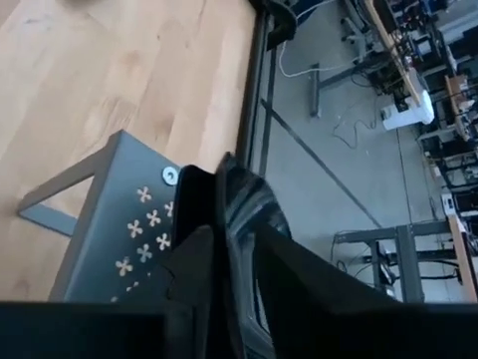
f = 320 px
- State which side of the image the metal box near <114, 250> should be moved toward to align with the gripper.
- Right.
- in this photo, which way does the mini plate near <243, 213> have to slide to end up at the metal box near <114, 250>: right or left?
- Left.
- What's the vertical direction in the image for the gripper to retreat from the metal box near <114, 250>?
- Up.
